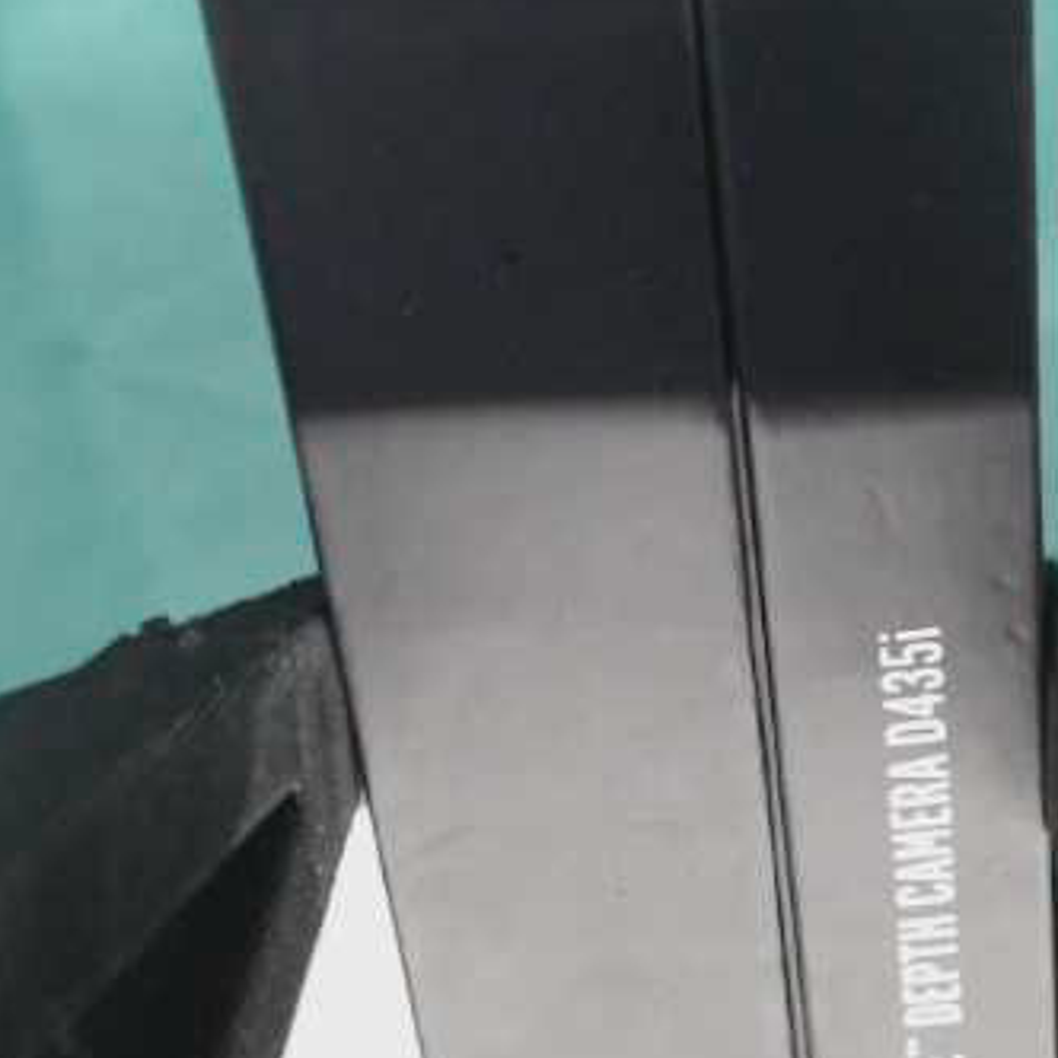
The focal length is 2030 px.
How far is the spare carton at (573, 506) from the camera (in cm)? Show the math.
Real span ≈ 5.3 cm
Edge pixels: (312, 516), (1038, 490)
Span in the image = √((1038 − 312)² + (516 − 490)²) = 726 px
Depth = focal length × real span ÷ span in the image = 2030 × 5.3 ÷ 726 = 14.8 cm
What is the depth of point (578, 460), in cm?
14.7
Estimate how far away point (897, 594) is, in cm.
15.2
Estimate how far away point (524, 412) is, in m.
0.145
